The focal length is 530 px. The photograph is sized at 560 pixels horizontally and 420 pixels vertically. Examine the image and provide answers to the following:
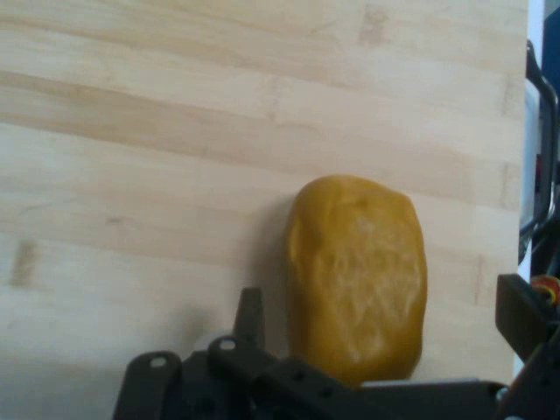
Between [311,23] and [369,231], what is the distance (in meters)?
0.123

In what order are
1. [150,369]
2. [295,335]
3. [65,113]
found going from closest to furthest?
1. [150,369]
2. [295,335]
3. [65,113]

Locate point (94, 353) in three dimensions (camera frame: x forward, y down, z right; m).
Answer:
(0.217, 0.058, -0.076)

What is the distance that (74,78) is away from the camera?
9.37 inches

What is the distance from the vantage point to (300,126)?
0.250 metres

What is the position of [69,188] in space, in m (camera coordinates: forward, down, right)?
(0.228, -0.009, -0.090)

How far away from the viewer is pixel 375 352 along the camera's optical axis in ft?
0.575

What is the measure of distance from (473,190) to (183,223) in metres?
0.138

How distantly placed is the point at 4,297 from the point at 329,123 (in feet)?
0.522

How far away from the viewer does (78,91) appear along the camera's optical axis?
0.237 m

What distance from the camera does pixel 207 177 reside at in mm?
238

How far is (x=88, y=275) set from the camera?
22.2cm

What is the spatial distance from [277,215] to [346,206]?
5.2cm

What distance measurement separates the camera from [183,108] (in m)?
0.243

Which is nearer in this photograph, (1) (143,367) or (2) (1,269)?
(1) (143,367)

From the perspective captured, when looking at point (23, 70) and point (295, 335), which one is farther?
point (23, 70)

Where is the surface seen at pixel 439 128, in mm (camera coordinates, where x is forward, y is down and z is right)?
(260, -40, 78)

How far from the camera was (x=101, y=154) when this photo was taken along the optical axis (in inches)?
9.17

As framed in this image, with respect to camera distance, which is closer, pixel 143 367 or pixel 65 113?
pixel 143 367

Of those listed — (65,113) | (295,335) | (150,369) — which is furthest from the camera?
(65,113)

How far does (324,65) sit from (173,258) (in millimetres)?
117

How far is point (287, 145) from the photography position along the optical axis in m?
0.247

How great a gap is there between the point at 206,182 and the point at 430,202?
0.346ft
